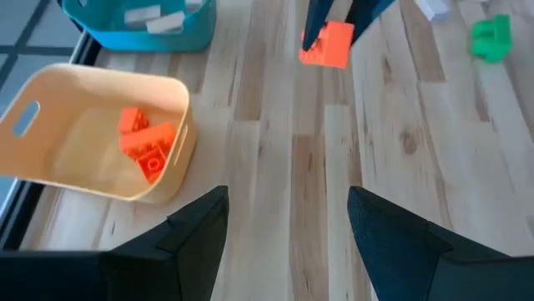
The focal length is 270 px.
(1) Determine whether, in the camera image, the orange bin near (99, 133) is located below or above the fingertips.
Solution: Above
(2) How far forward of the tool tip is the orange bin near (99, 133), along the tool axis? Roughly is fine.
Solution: Approx. 0.26 m
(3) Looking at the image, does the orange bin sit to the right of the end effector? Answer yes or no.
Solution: No
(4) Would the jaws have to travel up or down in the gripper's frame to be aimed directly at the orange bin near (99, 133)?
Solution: Down
